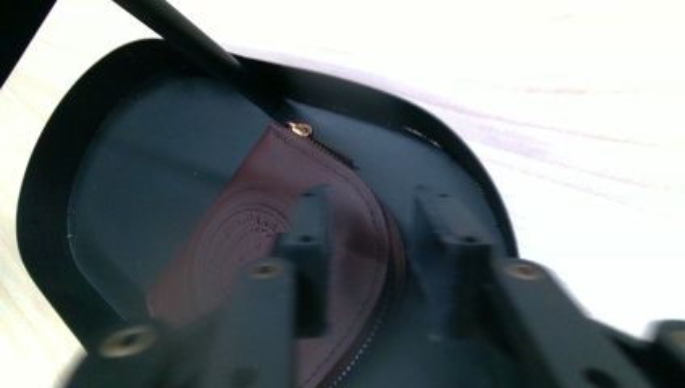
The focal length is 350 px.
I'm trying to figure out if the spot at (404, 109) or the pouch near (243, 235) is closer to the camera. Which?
The pouch near (243, 235).
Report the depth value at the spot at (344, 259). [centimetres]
9.5 cm.
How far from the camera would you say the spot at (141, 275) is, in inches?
7.6 in.
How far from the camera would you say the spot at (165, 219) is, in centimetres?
19.9 cm.
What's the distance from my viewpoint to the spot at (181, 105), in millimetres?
224 mm.
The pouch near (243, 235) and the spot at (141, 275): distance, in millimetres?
118 mm.
